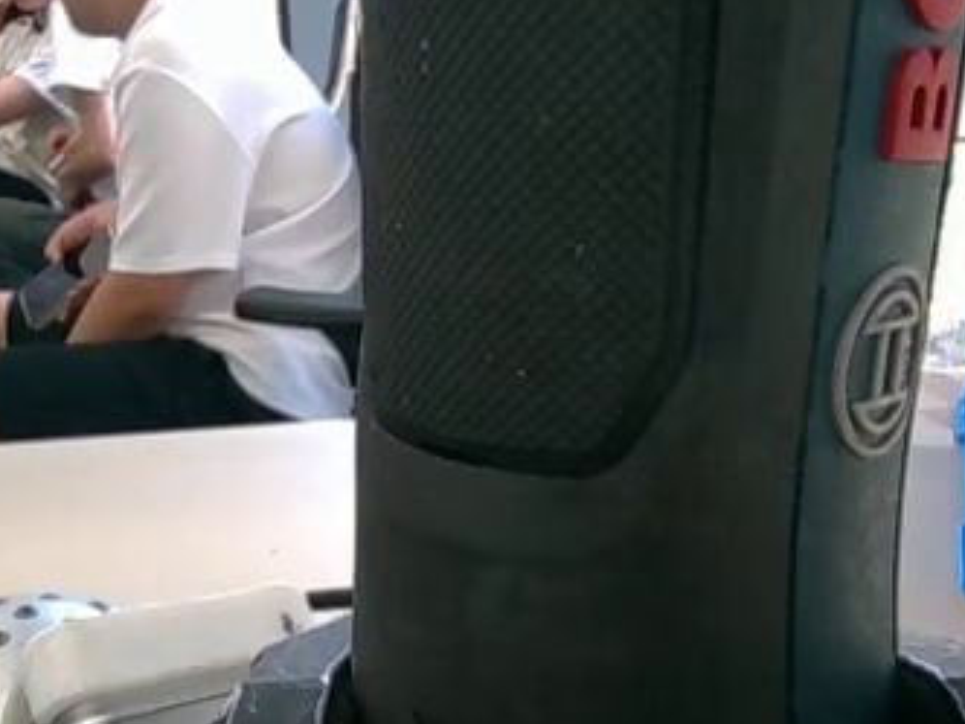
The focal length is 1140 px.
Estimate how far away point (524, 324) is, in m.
0.062
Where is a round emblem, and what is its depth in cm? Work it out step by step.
Pixel: (882, 350)
Edge pixels: (866, 454), (888, 273)
Apparent size = sqrt((888 - 866)^2 + (454 - 273)^2) = 182 px
Actual size ≈ 1.0 cm
Distance = focal length * actual size / apparent size = 1140 * 1.0 / 182 = 6.3 cm
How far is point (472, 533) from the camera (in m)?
0.066
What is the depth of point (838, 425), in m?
0.064
